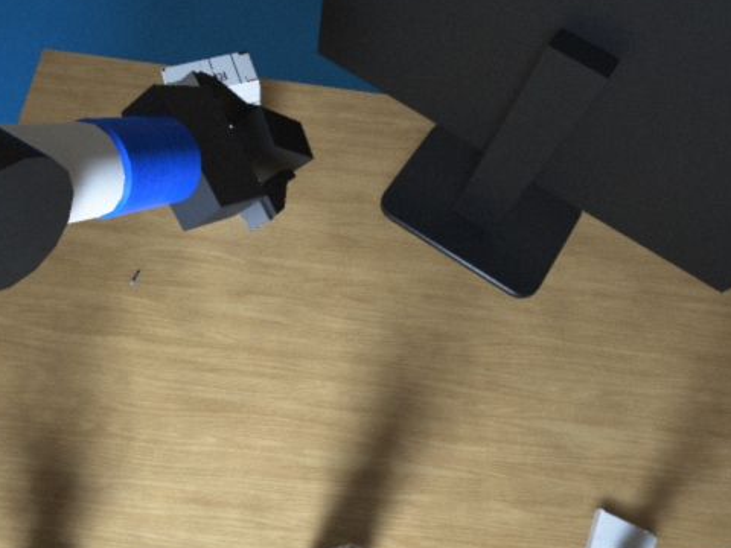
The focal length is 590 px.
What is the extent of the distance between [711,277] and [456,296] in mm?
260

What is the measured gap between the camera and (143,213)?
2.253 ft

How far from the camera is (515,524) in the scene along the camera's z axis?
612 mm

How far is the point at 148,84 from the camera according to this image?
0.759 metres

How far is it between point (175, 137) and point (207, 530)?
1.370 ft

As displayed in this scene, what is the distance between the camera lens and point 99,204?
10.58 inches

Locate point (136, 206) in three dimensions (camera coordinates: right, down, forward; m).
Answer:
(-0.117, -0.035, 0.295)

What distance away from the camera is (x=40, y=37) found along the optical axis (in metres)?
1.531

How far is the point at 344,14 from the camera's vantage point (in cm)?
62.2

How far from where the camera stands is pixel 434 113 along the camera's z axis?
0.664m

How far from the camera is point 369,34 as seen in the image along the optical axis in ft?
2.050

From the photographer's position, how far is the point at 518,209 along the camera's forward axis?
29.62 inches

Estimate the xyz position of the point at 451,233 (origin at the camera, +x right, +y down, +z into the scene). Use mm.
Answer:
(104, -49, 725)

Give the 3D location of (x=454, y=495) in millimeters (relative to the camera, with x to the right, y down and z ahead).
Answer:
(93, 232, 614)
